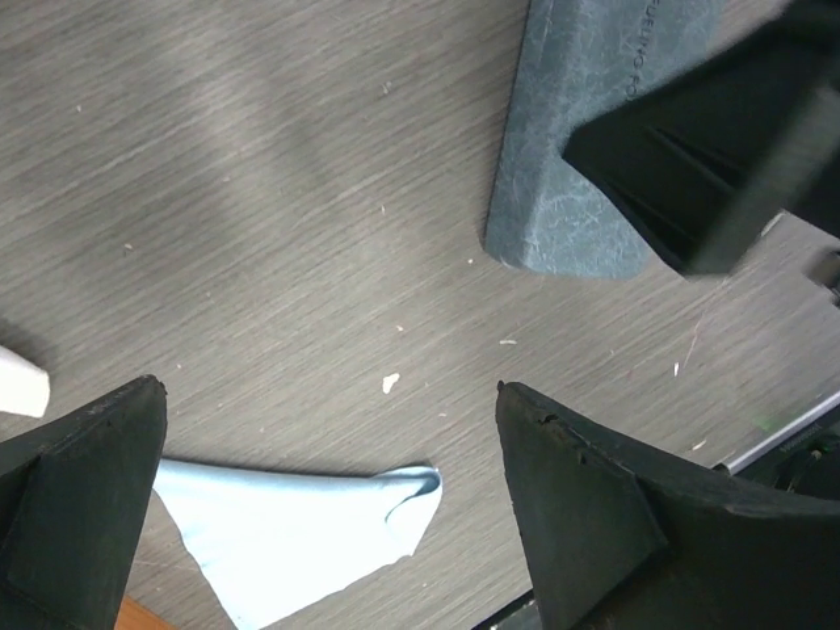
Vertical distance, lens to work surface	22.2 centimeters
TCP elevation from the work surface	9.4 centimeters
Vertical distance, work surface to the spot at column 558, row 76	3.1 centimeters
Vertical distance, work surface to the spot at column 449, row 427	0.0 centimeters
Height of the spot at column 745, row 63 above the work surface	10.5 centimeters
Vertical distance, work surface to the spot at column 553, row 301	0.0 centimeters
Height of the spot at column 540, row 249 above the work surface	3.4 centimeters
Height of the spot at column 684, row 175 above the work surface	9.6 centimeters
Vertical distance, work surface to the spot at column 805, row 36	11.8 centimeters
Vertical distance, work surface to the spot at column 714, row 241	11.7 centimeters
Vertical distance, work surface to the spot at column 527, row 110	1.8 centimeters
